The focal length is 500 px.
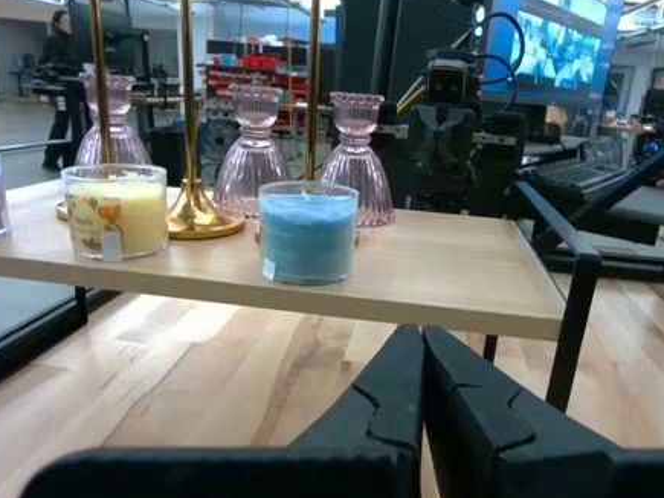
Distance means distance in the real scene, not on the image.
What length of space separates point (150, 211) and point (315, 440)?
325mm

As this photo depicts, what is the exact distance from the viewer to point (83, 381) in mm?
457

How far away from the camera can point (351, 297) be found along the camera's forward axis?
31.0 centimetres

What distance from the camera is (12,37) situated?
11.549ft

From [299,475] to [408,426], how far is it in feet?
0.099

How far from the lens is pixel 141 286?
0.327 meters

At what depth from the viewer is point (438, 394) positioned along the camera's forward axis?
83 millimetres

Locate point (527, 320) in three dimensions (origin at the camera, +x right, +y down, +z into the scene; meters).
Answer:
(0.121, 0.044, 0.294)

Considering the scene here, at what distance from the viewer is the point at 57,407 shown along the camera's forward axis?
42.4 centimetres

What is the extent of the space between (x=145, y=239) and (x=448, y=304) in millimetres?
212

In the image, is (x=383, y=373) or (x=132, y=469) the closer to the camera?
(x=132, y=469)

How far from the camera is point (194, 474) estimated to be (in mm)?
36

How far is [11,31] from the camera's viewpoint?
350.7 centimetres

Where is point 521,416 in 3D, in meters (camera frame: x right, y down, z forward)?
(0.025, 0.022, 0.063)

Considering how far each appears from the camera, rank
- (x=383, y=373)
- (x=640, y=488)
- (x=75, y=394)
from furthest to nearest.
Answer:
(x=75, y=394) > (x=383, y=373) > (x=640, y=488)

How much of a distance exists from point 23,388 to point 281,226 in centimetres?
29.5

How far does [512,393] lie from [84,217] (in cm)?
33.5

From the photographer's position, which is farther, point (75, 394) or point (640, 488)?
point (75, 394)

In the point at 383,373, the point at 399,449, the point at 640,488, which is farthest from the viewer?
the point at 383,373

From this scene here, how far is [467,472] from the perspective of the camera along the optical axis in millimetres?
69

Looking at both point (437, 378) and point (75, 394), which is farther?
point (75, 394)

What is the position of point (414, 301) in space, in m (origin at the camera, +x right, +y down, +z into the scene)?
(0.053, 0.033, 0.309)

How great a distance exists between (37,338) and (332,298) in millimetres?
342
